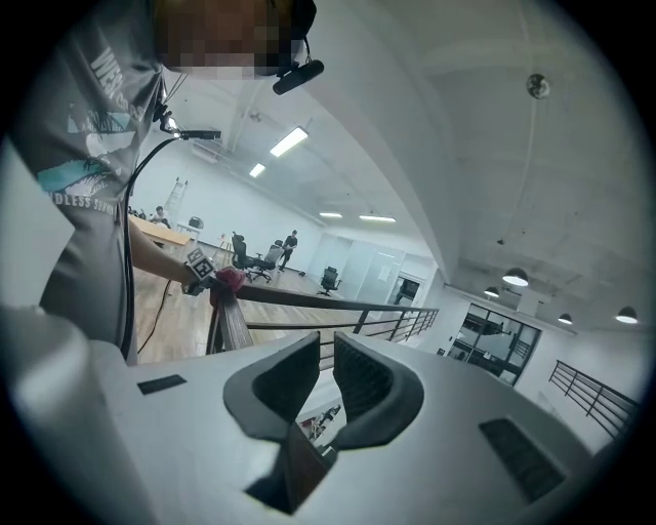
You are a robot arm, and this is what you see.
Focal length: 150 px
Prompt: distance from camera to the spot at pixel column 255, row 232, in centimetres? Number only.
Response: 592.6

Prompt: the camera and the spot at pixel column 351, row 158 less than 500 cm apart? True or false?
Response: True

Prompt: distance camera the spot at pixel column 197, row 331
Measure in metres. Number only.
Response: 1.327

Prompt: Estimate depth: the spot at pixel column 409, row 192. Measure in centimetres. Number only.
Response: 137.6

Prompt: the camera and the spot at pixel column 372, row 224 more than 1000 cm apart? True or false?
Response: False

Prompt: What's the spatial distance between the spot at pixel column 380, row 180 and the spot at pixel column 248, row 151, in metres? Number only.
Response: 4.289

